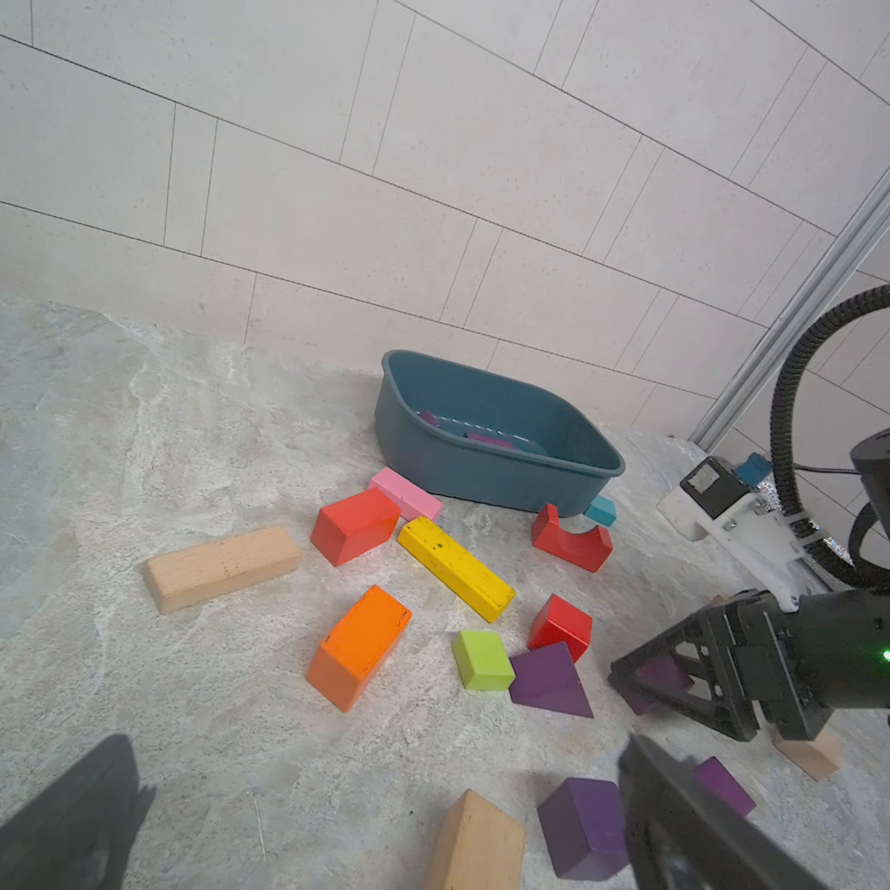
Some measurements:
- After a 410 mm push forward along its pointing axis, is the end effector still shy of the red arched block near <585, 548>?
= no
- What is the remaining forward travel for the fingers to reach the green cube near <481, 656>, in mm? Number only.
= 169
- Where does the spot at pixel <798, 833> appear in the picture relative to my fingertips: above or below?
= below
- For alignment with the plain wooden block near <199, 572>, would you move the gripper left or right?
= left
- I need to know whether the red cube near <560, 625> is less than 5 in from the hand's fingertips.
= no
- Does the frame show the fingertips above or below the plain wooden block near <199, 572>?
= below
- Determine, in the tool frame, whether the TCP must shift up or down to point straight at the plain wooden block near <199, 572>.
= down
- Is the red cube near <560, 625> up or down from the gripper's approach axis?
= down
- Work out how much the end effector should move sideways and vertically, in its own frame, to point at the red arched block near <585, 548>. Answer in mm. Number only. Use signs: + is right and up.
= (192, -195)
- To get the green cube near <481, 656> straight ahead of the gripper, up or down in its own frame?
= down
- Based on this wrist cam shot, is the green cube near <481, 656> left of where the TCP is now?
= no
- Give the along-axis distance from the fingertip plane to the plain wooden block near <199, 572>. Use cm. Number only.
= 17.2
